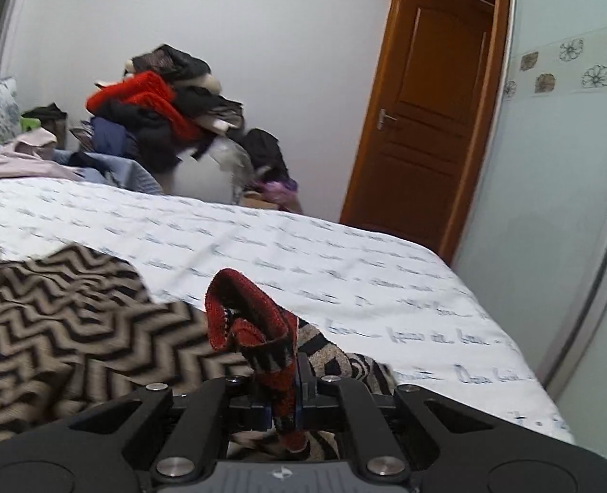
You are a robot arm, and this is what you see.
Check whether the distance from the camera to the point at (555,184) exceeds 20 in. yes
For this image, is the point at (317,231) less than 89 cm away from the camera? yes
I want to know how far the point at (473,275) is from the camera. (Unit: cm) 121.3 cm
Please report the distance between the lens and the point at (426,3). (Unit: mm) 2032 mm
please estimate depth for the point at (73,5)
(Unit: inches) 78.1 in
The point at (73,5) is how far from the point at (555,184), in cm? 335.0 cm
